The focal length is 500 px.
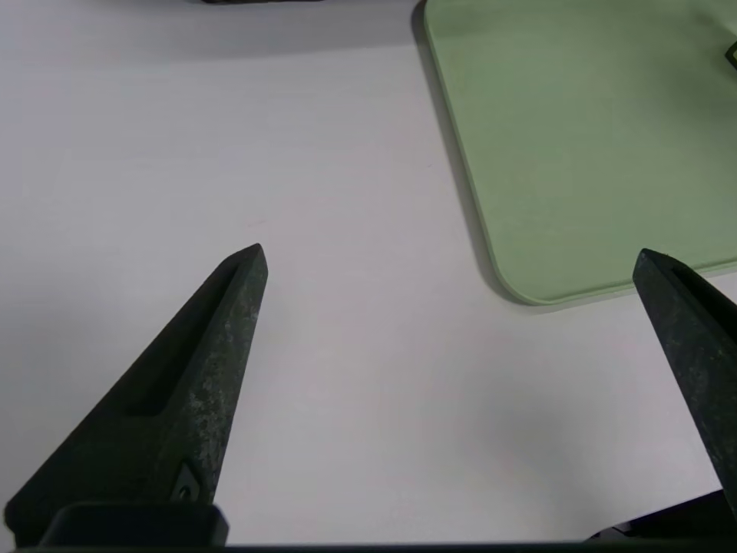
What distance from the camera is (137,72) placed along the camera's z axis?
13.95 inches

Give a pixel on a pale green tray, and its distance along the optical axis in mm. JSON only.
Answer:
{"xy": [616, 154], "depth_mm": 370}

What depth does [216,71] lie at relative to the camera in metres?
0.360

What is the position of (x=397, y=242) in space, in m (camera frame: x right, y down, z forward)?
(0.020, -0.023, 0.334)

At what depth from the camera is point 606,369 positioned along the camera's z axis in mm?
319

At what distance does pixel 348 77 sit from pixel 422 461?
27.3cm

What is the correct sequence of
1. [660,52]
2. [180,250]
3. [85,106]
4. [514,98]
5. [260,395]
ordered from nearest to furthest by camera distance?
[260,395] → [180,250] → [85,106] → [514,98] → [660,52]

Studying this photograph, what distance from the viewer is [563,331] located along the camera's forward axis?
1.066 feet

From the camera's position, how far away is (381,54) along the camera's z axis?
14.92 inches

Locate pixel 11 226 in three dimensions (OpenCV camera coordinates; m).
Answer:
(-0.213, -0.030, 0.315)

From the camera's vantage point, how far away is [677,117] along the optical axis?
0.386 meters

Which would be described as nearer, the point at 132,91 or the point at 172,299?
the point at 172,299

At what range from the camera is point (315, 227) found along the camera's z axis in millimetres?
332

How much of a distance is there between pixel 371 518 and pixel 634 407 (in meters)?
0.185

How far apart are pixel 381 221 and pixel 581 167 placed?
16.2 centimetres

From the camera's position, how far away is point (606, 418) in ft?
1.015

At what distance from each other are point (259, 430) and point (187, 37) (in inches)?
10.98

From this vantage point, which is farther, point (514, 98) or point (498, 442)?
point (514, 98)
